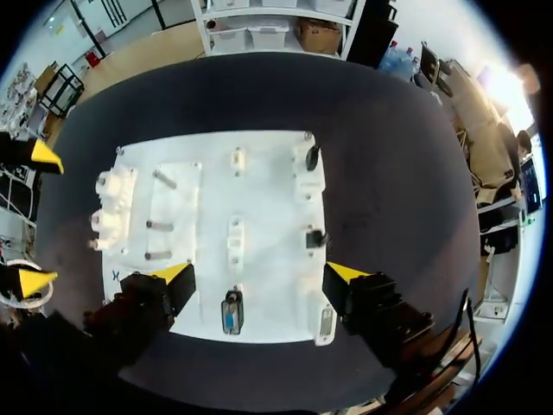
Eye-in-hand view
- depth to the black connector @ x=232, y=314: 12.8 centimeters
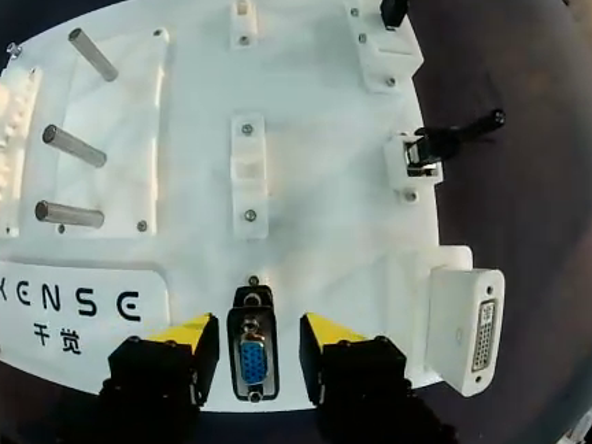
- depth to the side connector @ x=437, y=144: 9.7 centimeters
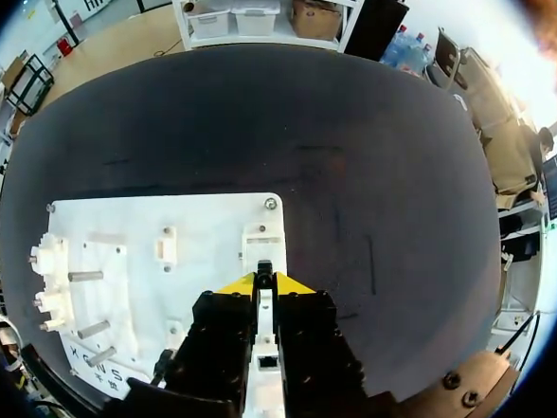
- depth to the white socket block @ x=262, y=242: 13.3 centimeters
